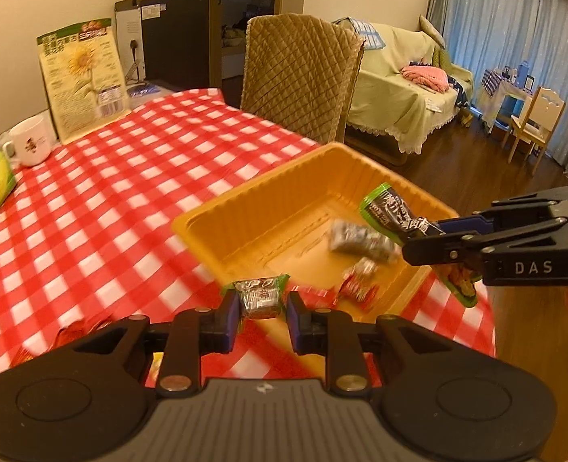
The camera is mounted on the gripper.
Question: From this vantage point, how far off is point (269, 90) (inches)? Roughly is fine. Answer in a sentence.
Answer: I'd estimate 40 inches.

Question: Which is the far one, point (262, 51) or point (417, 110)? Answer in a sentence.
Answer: The more distant is point (417, 110).

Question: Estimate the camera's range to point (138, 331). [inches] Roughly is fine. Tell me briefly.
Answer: Around 3 inches.

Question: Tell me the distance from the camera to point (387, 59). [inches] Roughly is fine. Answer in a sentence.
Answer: The depth is 89 inches.

